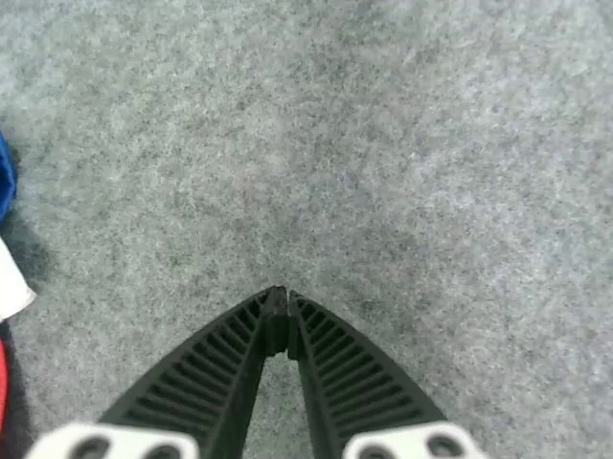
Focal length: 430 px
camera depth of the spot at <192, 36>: 15.2 cm
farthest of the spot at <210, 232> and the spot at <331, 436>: the spot at <210, 232>
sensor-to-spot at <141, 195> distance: 15.0 cm
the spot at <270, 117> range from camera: 14.6 cm
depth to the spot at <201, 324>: 14.2 cm
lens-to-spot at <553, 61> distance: 13.5 cm
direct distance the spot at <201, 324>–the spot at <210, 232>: 3.0 cm
